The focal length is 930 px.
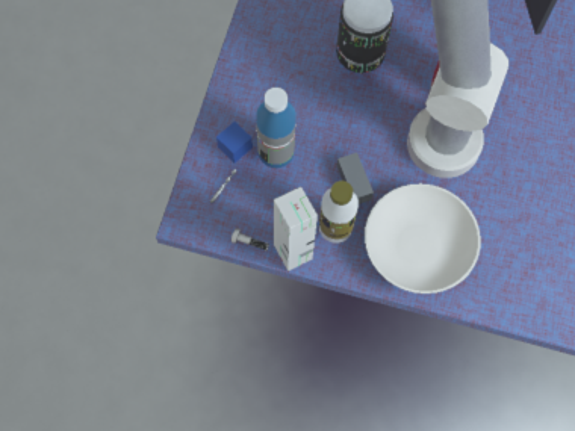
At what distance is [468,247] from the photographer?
4.282 ft

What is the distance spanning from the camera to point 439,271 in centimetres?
130.9

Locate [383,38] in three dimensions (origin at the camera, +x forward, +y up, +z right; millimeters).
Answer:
(1341, 256, 140)

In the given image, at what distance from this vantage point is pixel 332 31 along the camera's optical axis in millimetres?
1450

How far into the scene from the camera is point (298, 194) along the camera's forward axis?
1158 millimetres

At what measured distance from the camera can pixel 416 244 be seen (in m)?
1.325

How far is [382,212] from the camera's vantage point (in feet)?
4.331

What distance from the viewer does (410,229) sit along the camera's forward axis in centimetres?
133.3

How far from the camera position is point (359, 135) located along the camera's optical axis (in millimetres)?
1388

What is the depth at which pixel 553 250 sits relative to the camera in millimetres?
1328
